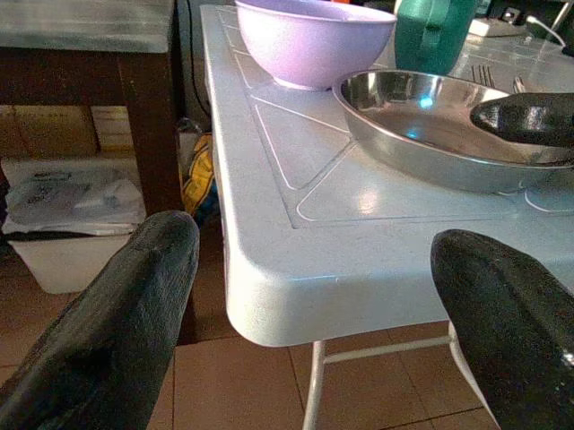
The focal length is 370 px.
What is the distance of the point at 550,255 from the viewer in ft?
0.556

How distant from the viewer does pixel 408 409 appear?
0.838 metres

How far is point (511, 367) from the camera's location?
0.070 meters

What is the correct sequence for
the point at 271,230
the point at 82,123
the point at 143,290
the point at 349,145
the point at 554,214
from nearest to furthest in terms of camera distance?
the point at 143,290
the point at 271,230
the point at 554,214
the point at 349,145
the point at 82,123

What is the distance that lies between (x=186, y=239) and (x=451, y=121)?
0.839ft

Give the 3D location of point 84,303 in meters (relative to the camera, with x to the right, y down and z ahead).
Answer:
(-0.036, 0.016, 0.063)

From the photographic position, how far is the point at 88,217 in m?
0.868

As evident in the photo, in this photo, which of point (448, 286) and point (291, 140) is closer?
point (448, 286)

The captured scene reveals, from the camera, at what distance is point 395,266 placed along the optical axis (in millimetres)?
151

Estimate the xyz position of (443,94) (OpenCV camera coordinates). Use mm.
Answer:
(123, -96, 295)

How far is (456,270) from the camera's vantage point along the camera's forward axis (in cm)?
9.0

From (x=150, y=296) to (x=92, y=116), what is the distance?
1.084 metres

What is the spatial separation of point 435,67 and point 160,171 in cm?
42.7

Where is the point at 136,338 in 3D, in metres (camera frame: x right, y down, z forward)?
(-0.028, 0.022, 0.065)

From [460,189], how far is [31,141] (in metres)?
1.099

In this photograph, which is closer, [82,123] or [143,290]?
[143,290]

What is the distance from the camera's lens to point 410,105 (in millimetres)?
293

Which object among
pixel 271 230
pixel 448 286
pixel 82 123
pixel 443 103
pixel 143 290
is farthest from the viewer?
pixel 82 123

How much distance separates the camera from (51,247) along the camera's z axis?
87.4cm

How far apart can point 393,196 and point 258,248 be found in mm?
81

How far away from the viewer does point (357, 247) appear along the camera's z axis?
157mm

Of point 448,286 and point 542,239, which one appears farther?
point 542,239

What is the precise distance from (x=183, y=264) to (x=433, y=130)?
0.786 feet
